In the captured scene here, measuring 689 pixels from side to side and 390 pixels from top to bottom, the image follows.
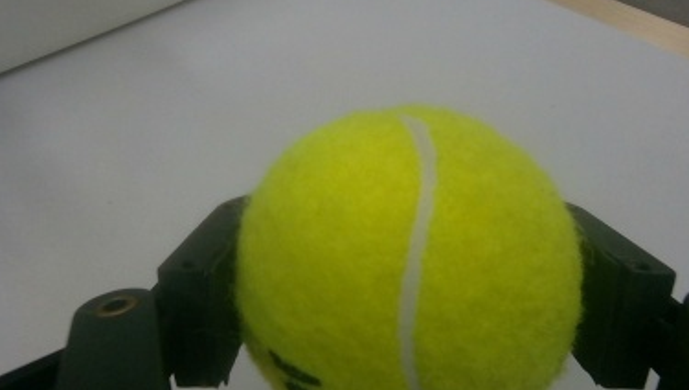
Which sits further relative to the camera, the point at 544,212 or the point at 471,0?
the point at 471,0

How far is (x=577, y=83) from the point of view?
271 millimetres

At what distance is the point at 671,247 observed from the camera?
197 mm

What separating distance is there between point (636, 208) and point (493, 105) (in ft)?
0.333

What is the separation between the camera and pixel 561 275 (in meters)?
0.065

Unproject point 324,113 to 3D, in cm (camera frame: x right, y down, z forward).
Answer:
(-1.2, -5.1, 25.2)

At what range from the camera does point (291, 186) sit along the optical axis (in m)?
0.068

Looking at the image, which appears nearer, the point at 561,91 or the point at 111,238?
the point at 111,238

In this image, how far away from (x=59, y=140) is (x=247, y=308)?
22.8 cm

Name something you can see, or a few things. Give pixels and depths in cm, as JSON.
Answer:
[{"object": "tennis ball", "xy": [410, 265], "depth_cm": 5.7}]

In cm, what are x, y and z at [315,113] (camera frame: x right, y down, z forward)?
(-1.8, -5.1, 25.2)

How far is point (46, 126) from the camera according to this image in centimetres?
24.3

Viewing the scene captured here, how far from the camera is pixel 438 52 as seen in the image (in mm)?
291

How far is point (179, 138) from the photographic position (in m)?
0.238

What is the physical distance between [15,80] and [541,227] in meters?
0.328

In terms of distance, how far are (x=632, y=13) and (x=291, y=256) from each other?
1.465 feet

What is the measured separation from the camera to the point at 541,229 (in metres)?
0.063

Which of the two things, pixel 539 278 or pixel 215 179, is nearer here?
pixel 539 278
